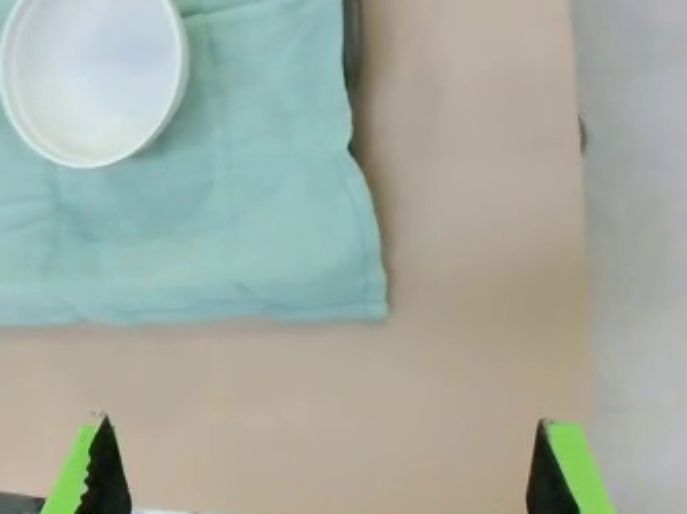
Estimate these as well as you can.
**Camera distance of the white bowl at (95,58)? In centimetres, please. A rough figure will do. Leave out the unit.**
41

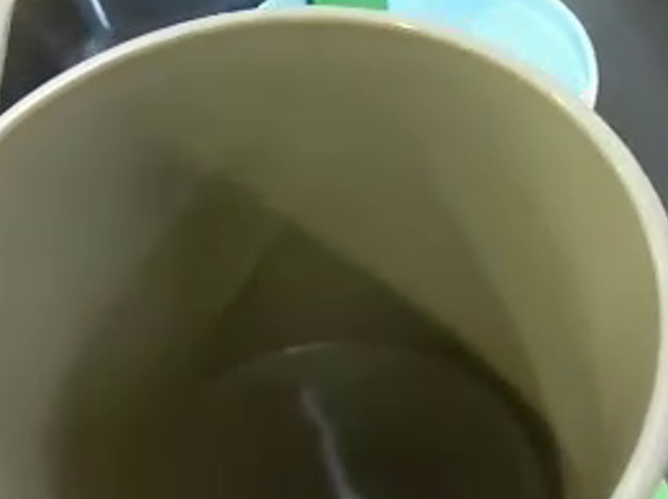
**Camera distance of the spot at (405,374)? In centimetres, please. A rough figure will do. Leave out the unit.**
19

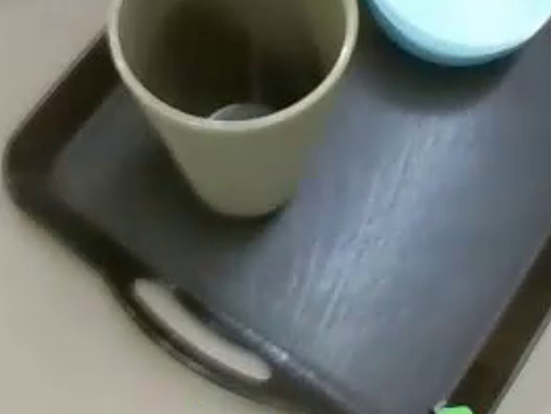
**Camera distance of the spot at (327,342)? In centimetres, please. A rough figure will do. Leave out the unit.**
39

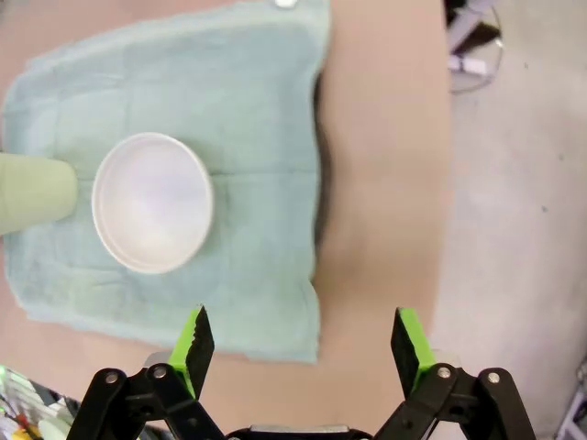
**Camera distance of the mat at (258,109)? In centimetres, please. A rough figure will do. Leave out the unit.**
28

